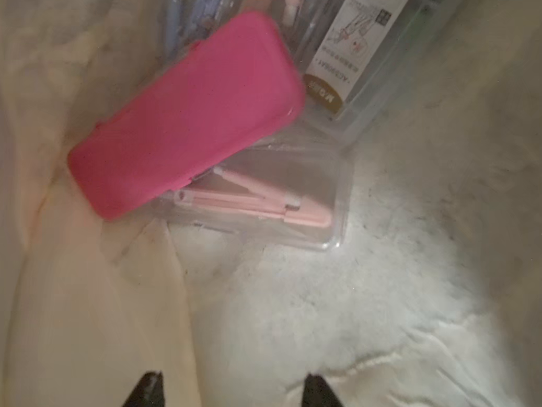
<question>How wide does the hand have to open to take the pink case? Use centimetres.</question>
<answer>4.8 centimeters</answer>
<question>Report the depth value at the pink case. Use centimetres.</question>
<answer>16.1 centimeters</answer>
